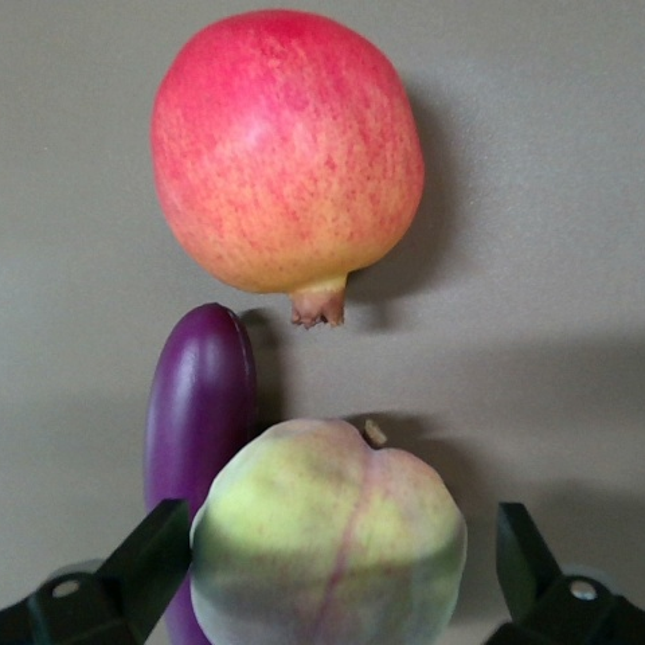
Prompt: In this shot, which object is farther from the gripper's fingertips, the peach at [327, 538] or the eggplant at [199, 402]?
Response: The eggplant

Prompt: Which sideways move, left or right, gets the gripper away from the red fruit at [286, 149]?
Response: Right

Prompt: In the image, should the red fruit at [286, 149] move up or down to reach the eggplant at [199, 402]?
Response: Down

